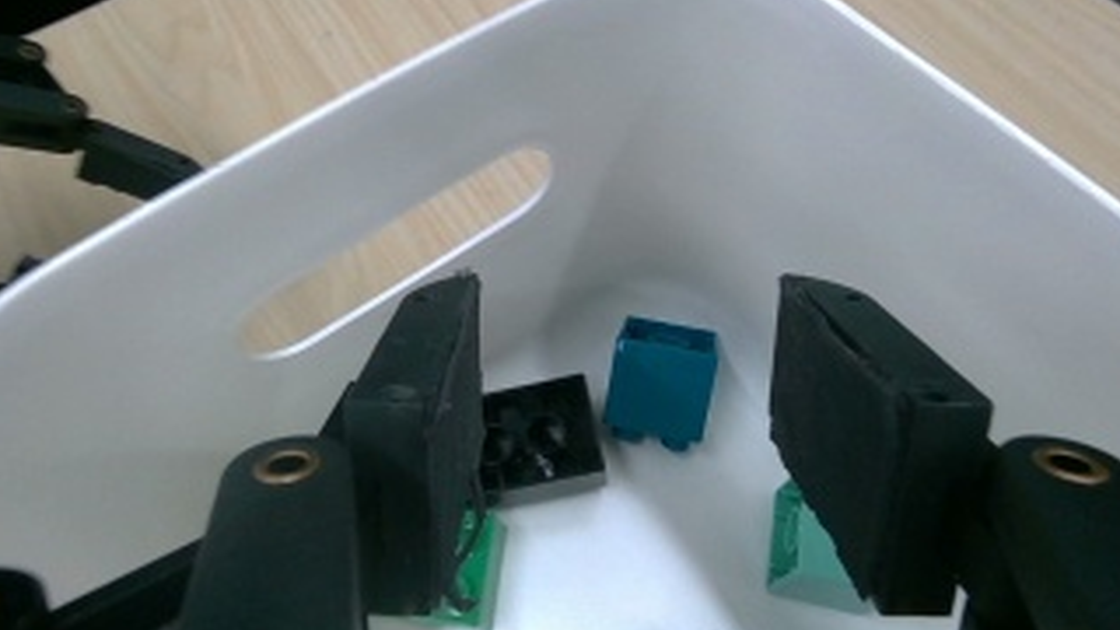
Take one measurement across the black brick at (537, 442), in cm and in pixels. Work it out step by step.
Real size ≈ 3.3 cm
Edge pixels: (527, 388), (548, 497)
Apparent size = √((548 − 527)² + (497 − 388)²) = 111 px
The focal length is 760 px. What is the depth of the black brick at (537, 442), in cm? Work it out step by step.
Depth = focal length × real size / apparent size = 760 × 3.3 / 111 = 22.6 cm
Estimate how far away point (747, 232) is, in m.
0.204
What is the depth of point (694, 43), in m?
0.169
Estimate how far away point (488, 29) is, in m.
0.145
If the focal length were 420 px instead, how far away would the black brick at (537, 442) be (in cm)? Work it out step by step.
Depth = focal length × real size / apparent size = 420 × 3.3 / 111 = 12.5 cm
